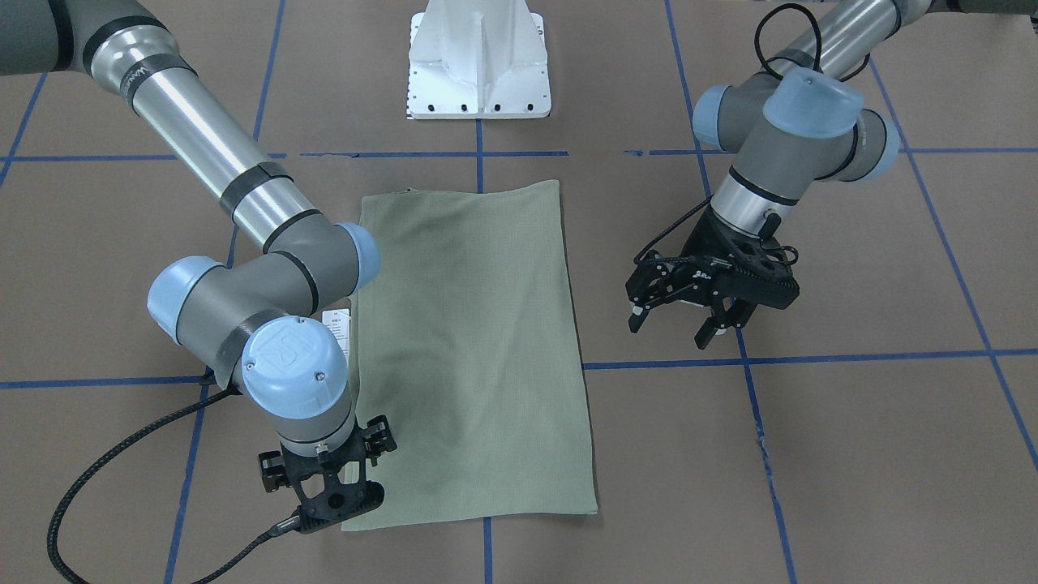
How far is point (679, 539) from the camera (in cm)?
74.9
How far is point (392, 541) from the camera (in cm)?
73.3
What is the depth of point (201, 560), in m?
0.714
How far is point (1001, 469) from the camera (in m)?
0.808
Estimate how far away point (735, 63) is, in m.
1.122
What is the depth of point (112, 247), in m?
0.890
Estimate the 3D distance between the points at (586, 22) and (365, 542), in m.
1.032
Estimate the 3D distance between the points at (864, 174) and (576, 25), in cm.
73.6
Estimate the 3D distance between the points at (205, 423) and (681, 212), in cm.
80.8
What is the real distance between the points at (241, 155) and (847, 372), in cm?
87.6
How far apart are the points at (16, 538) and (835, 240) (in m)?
1.273
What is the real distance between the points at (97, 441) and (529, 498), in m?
0.597
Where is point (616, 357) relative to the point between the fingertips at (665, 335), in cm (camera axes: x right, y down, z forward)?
-3.3, 4.4, 15.9
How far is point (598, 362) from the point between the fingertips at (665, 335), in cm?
17.4
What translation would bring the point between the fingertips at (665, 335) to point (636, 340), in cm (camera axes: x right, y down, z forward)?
0.0, 2.0, 17.5
